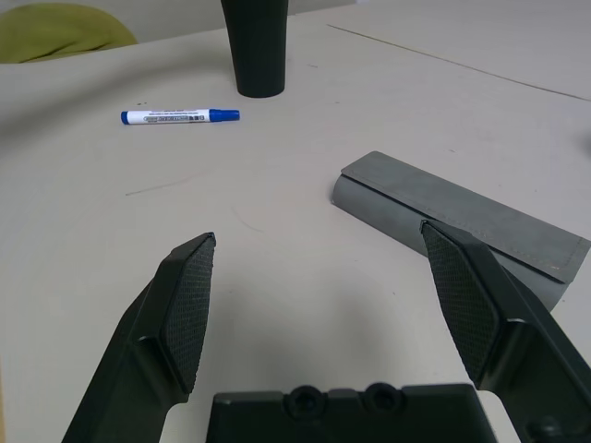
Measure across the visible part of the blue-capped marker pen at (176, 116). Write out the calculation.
Actual span ≈ 11.9 cm
Opposite edges: (121, 118), (239, 114)
Apparent span = √((239 − 121)² + (118 − 114)²) = 118 px
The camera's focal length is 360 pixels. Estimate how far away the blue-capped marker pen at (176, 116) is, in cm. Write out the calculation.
Depth = focal length × actual span ÷ apparent span = 360 × 11.9 ÷ 118 = 36.3 cm
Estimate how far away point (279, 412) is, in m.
0.06
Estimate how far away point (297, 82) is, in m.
0.46
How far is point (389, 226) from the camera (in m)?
0.25
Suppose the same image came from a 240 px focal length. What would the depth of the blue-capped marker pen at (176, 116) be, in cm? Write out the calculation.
Depth = focal length × actual span ÷ apparent span = 240 × 11.9 ÷ 118 = 24.2 cm
